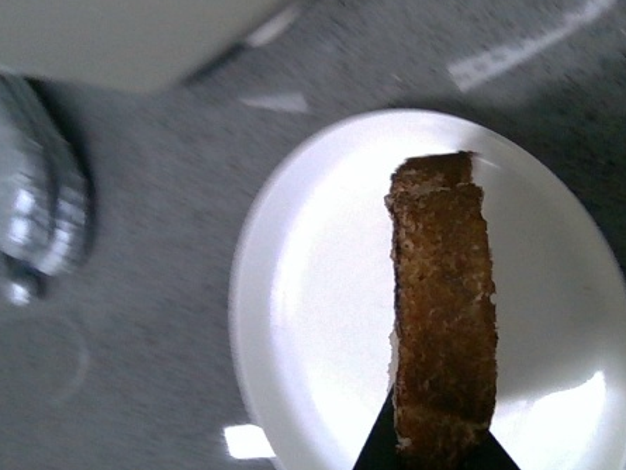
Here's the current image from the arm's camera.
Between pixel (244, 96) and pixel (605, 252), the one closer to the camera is pixel (605, 252).
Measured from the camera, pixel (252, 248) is 26.2 cm away.
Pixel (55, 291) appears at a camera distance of 44.9 cm.
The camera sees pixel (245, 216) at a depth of 29.6 cm.
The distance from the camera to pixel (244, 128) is 29.3 cm.
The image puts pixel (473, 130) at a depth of 18.6 cm.
